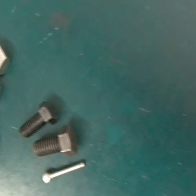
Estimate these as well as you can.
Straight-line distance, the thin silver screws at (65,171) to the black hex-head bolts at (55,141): 30 millimetres.
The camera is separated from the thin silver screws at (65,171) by 199 millimetres.
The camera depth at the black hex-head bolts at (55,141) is 187 millimetres.
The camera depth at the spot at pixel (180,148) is 203 millimetres.
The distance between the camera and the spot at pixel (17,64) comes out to 213 millimetres.
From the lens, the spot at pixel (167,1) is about 221 millimetres away.
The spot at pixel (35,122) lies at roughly 193 millimetres from the camera.
